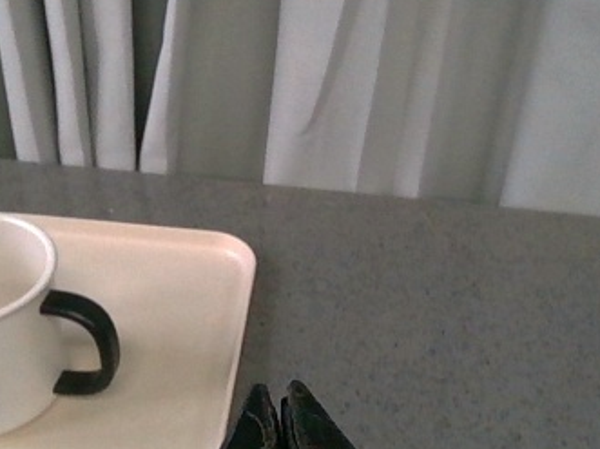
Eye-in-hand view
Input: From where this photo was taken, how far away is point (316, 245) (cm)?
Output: 53.9 cm
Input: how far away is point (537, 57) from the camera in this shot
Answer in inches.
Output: 20.5 in
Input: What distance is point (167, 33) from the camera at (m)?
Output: 0.529 m
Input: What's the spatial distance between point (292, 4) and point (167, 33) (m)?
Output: 0.097 m
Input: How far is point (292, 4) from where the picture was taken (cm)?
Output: 50.2 cm
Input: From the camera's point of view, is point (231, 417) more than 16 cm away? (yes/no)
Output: yes
